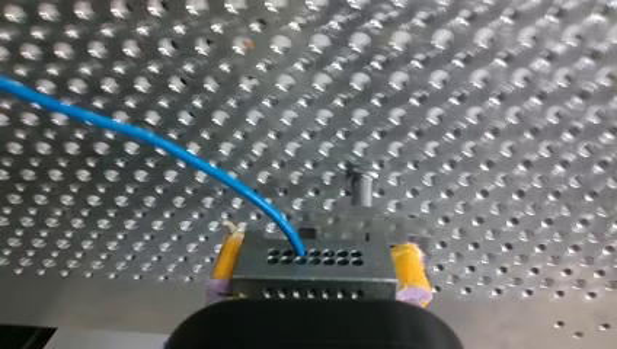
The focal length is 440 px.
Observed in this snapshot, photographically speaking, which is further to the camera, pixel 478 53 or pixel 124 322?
pixel 124 322

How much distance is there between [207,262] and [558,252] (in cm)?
23.2

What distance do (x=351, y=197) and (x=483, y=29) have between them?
10.7cm

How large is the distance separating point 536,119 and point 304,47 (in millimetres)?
126

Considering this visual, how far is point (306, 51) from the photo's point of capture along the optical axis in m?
0.223

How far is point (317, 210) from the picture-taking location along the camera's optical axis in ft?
0.914

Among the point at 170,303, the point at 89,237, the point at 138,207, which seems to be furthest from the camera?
the point at 170,303

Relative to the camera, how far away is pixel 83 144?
0.272m

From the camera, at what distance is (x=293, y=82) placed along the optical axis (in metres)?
0.233

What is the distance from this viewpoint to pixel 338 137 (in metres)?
0.248

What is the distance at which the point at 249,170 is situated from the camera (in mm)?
268

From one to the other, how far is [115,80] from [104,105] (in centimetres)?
1.9

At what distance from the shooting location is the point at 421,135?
24.1 cm

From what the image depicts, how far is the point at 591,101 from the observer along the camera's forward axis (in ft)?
0.723

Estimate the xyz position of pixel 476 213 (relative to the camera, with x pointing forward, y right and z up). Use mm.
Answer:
(264, 100, -16)

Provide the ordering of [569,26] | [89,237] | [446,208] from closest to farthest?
[569,26] → [446,208] → [89,237]

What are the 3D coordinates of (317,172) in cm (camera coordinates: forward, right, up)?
(26.3, 0.4, 0.9)

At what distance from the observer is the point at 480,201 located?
0.260 metres

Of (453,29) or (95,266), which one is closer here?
(453,29)

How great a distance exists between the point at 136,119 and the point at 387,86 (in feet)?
0.479

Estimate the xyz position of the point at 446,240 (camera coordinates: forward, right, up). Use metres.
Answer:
(0.278, 0.086, -0.034)

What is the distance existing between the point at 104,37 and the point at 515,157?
23.1 cm
